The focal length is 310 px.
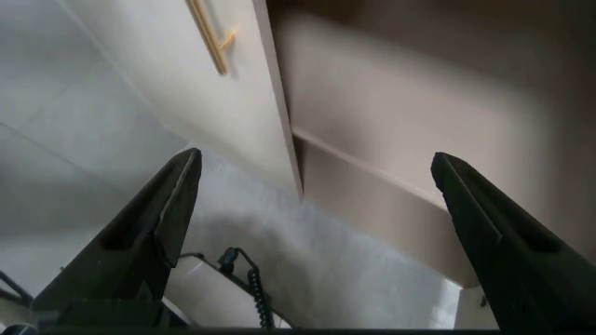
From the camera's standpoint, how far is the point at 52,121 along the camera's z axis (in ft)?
1.902

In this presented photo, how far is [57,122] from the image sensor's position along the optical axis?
58.8 cm

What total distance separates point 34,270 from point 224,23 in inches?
29.18

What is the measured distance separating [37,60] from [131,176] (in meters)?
0.345

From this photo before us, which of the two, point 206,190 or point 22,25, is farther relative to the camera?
point 206,190

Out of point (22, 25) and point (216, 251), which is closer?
point (22, 25)

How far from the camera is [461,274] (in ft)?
1.936

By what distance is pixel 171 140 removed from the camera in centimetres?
85.2

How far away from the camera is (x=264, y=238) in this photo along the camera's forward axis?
2.184 ft

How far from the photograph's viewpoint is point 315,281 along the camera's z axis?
619 mm

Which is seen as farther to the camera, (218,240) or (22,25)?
(218,240)

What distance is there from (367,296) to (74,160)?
26.75 inches

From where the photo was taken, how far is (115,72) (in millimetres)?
635

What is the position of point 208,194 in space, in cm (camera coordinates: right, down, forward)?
(-20.9, 6.6, 72.2)

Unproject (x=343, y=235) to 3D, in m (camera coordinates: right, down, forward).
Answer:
(0.102, 0.149, 0.651)

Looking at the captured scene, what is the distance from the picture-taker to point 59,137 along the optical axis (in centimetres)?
60.5

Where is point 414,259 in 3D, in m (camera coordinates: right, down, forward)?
(0.243, 0.190, 0.615)

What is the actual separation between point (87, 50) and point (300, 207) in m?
0.525

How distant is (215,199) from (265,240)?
0.516 ft

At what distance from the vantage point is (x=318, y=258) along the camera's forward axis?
2.091ft

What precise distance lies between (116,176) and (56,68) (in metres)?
0.294
